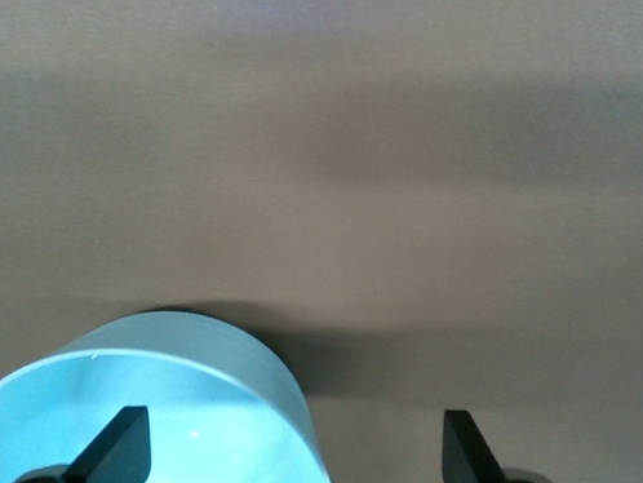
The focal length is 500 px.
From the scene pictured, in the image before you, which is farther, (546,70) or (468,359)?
(468,359)

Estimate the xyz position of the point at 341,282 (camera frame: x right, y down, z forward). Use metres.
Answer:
(0.007, 0.014, 0.176)

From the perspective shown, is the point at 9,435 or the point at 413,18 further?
the point at 9,435

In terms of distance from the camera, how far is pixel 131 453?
138mm

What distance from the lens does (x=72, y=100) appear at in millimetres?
158

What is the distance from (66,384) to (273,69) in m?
0.137

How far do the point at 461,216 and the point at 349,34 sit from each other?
68 millimetres

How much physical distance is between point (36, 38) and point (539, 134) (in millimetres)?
158

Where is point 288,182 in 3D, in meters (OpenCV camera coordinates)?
(-0.011, -0.019, 0.165)

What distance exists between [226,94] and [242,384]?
87mm

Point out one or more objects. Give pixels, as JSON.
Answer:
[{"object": "blue bowl", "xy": [158, 444]}]

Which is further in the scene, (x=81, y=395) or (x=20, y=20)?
(x=81, y=395)

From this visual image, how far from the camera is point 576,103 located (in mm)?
153

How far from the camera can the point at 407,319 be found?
18.0cm

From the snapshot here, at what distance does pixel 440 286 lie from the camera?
0.175m

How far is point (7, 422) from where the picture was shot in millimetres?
164

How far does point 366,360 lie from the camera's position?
0.612ft

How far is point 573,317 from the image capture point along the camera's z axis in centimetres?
17.8
